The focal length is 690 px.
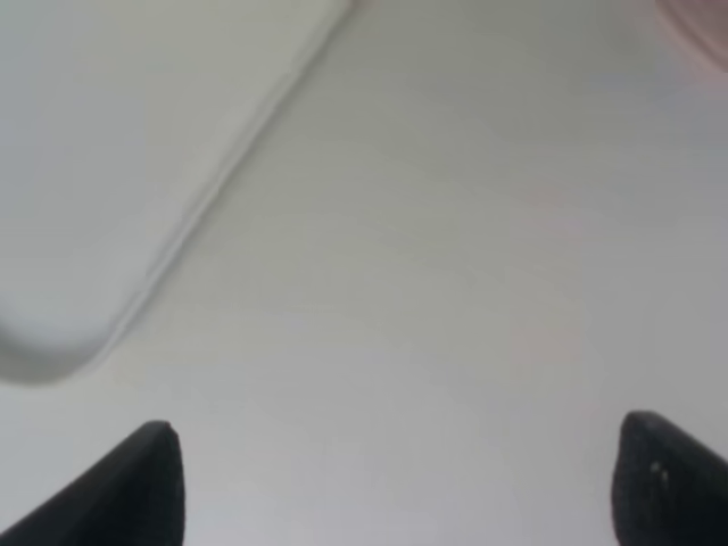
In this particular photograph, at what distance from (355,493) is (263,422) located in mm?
41

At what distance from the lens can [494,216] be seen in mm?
240

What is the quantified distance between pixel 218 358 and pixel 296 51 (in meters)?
0.111

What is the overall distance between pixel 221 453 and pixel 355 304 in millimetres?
73

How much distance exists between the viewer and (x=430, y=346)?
9.60 inches

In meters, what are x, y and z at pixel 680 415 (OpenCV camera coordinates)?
(0.110, 0.050, 0.241)

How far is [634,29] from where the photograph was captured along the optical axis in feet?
0.770

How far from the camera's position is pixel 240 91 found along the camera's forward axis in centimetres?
24.0

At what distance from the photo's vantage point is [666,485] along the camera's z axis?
93 millimetres

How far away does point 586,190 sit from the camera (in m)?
0.239

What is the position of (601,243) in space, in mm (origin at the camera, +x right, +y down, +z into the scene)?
(82, -9, 239)

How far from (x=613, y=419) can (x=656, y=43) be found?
128mm

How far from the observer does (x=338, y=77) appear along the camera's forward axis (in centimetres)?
24.0

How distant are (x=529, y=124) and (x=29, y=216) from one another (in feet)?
0.583

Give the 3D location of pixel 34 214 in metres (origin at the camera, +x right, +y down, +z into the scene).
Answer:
(-0.115, -0.020, 0.246)

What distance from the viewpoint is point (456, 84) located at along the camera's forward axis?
0.783 feet

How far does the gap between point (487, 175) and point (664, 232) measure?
0.063 meters

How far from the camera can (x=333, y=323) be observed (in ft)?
0.805
